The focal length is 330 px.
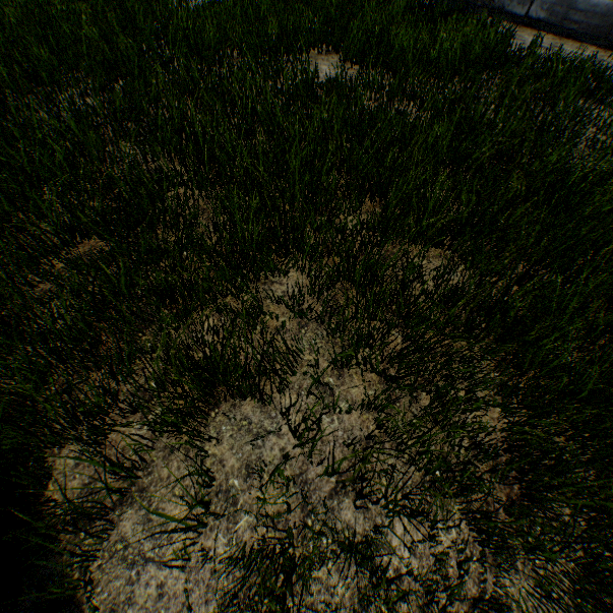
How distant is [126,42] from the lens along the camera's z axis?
5.41 meters

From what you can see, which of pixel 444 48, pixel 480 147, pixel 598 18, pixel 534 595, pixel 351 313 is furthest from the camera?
pixel 598 18

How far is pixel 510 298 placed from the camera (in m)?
2.81

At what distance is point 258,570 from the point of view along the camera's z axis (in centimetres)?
185

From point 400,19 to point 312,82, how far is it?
3713mm

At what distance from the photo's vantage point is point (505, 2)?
7849 millimetres

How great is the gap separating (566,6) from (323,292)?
989 cm

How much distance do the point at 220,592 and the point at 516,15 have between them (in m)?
12.2

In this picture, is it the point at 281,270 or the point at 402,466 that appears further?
the point at 281,270

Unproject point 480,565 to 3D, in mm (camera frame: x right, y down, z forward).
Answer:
(1085, 1611, 2042)

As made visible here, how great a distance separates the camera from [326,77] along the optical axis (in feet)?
17.5

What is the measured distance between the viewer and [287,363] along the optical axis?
260cm

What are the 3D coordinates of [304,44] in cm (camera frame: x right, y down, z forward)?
(-3, -513, 625)

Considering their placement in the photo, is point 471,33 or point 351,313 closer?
point 351,313

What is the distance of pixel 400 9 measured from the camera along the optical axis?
737 centimetres

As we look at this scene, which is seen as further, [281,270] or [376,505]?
[281,270]

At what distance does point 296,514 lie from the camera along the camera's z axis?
2167 mm

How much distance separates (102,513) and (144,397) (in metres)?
0.76

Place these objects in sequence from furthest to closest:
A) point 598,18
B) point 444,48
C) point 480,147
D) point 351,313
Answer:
point 598,18 > point 444,48 > point 480,147 > point 351,313

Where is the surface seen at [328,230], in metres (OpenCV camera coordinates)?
(0.23, -0.78, 3.29)

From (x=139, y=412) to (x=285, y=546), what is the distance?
1.40 metres

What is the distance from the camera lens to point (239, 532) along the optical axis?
6.92 feet

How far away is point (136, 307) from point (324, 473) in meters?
2.07
